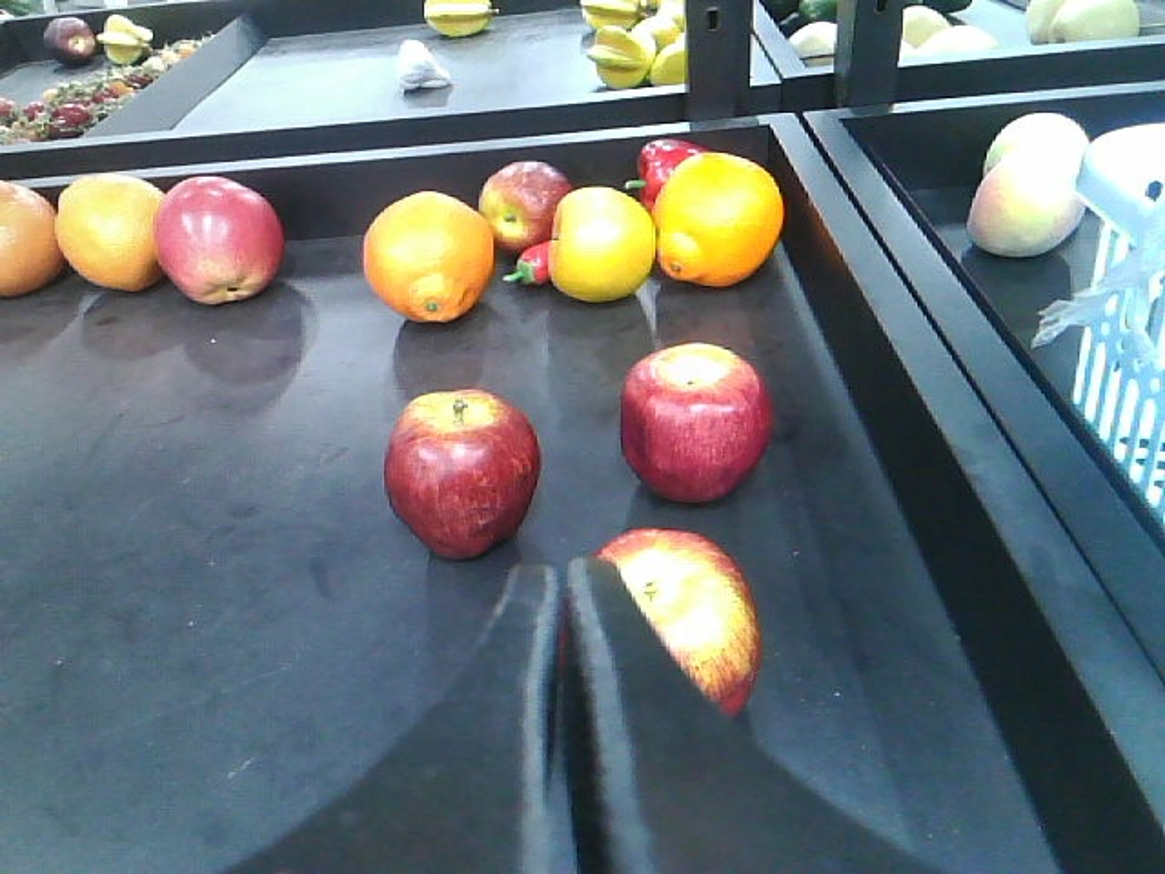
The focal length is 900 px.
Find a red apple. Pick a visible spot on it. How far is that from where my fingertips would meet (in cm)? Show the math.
Where the fingertips would meet: at (561, 623), depth ≈ 12.0 cm
Red apple: at (463, 459), depth ≈ 41.5 cm
Forward = object depth - fingertip depth = 41.5 - 12.0 = 29.5 cm
Right of the fingertips ≈ -4.5 cm
Down from the fingertips ≈ -0.2 cm
Distance = √(forward² + right² + down²) = √(29.5² + (-4.5)² + (-0.2)²) = 29.8 cm
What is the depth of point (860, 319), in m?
0.520
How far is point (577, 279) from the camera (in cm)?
64.3
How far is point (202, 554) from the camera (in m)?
0.483
